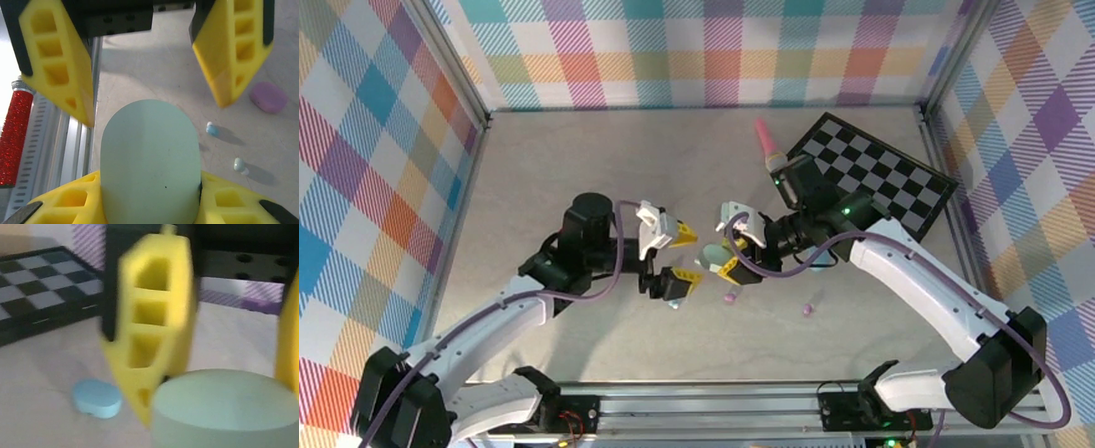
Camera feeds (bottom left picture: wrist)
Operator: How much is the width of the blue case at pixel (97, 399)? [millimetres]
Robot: About 43 millimetres across.
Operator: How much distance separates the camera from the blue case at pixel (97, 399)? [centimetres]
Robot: Its depth is about 40.7 centimetres.
